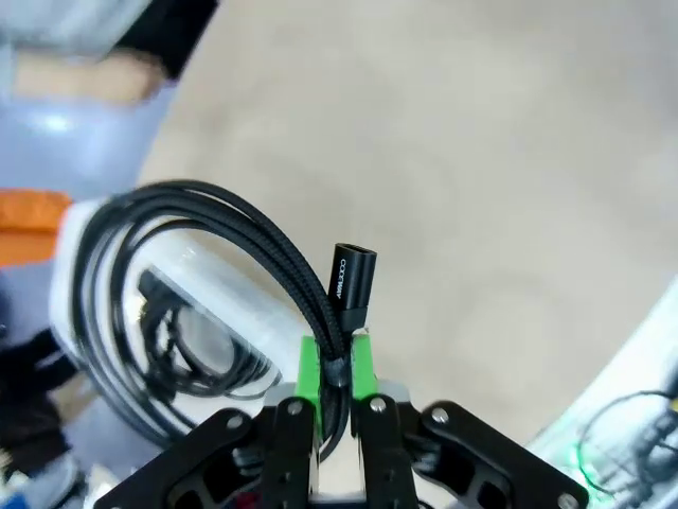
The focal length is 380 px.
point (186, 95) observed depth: 41.5 cm
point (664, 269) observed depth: 30.2 cm
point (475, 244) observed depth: 36.1 cm
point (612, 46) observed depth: 27.1 cm
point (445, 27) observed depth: 32.0 cm
